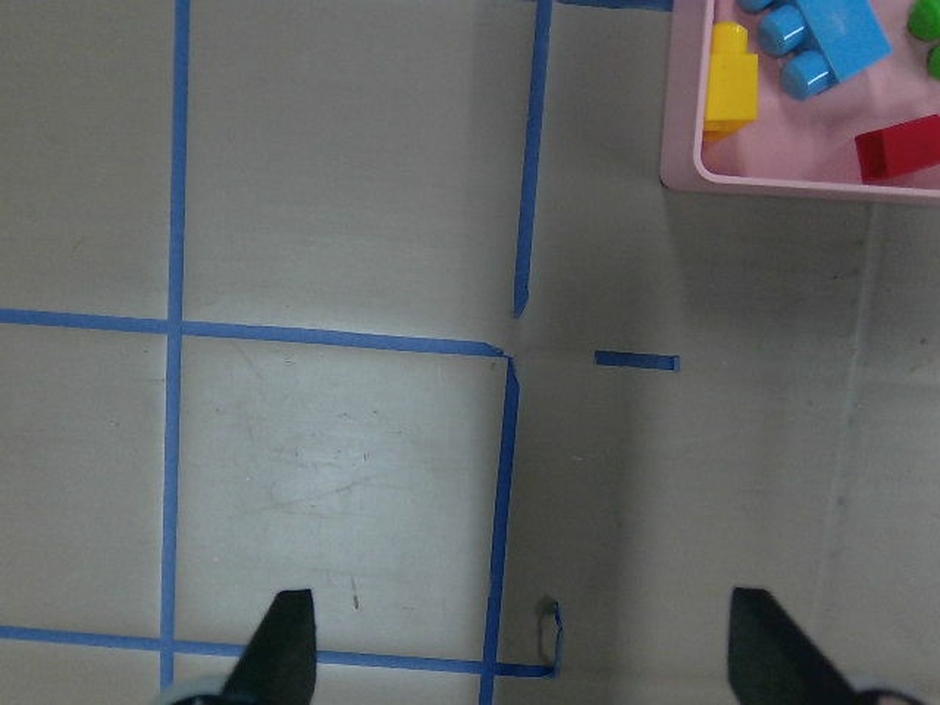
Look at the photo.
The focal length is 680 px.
> What's the spacing between the jaw tips and the yellow block at [730, 91]? [mm]
343
